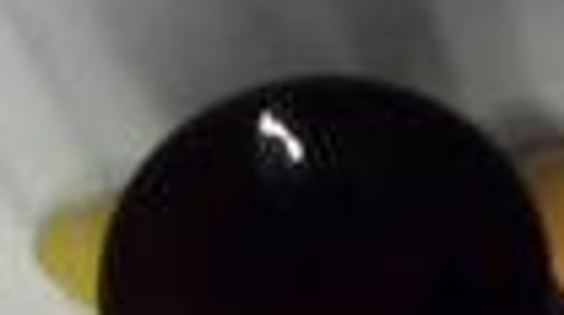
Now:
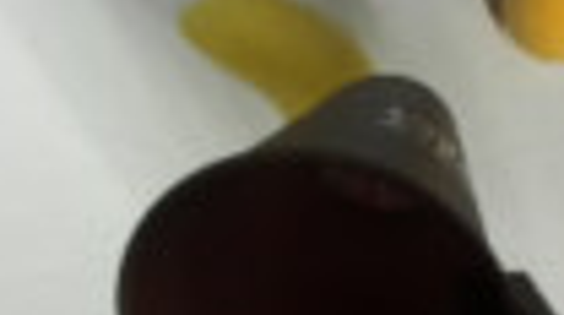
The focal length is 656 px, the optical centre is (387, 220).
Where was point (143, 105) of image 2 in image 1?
out of view
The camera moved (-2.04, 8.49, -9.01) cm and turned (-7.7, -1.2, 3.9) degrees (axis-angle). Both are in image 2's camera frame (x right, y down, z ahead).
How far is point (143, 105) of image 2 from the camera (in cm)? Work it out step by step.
Match in image 1: out of view, so can't triangulate
Depth: about 36.7 cm
